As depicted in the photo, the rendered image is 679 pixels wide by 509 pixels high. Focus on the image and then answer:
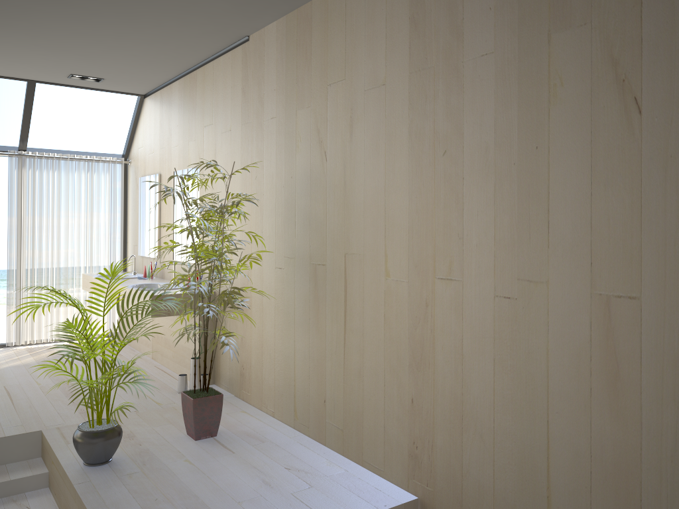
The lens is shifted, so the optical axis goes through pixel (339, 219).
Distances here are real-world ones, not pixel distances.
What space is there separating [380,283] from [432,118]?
0.91 meters

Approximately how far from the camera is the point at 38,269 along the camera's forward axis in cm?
638

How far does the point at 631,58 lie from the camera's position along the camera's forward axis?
2035 millimetres

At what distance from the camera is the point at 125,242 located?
6986mm

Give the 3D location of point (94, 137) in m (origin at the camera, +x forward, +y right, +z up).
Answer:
(16.05, -6.70, 2.24)

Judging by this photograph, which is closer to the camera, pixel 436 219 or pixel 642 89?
pixel 642 89

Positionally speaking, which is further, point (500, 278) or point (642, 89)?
point (500, 278)

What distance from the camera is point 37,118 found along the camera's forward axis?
610 inches

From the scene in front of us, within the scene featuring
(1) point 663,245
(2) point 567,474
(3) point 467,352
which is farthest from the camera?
(3) point 467,352

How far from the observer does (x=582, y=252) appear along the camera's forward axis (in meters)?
2.18

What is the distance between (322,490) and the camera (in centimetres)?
295

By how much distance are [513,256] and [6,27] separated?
395 centimetres

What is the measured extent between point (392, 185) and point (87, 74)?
12.8ft

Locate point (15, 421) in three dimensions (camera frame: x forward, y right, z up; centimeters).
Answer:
(393, -217, -136)

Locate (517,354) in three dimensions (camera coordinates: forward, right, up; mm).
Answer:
(2409, 731, -554)

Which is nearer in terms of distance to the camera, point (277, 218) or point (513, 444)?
point (513, 444)

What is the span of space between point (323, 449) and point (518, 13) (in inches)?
102

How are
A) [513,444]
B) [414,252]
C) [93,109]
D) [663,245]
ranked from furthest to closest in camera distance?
[93,109], [414,252], [513,444], [663,245]

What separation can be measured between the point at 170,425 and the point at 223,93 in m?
2.56

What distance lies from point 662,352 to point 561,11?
1.30m

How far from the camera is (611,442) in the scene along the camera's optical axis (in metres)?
2.08

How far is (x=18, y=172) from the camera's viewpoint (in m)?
6.28

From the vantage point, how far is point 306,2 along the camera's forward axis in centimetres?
376
